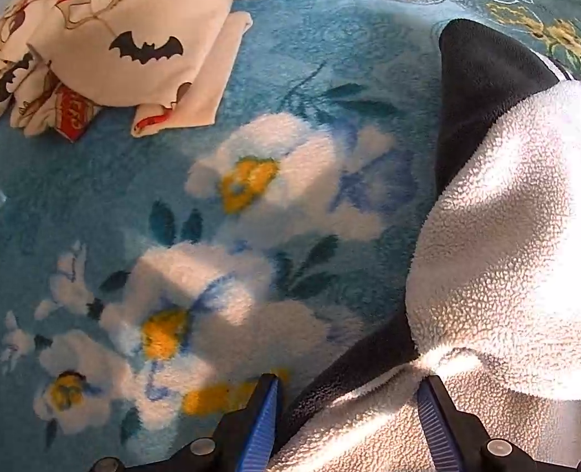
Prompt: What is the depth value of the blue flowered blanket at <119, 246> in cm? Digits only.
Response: 15.4

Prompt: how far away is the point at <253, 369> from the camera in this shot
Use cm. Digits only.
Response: 13.1

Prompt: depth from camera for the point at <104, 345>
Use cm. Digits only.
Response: 13.7

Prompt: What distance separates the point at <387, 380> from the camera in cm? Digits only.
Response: 10.5

